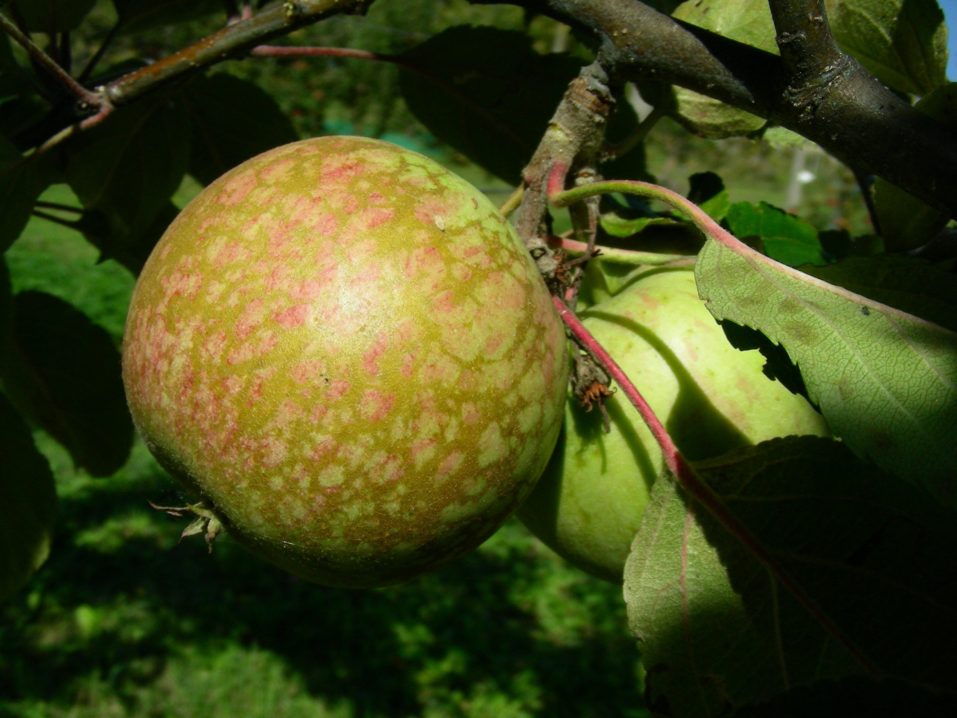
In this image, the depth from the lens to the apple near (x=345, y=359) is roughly 0.18m.
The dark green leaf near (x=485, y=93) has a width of 0.04m.
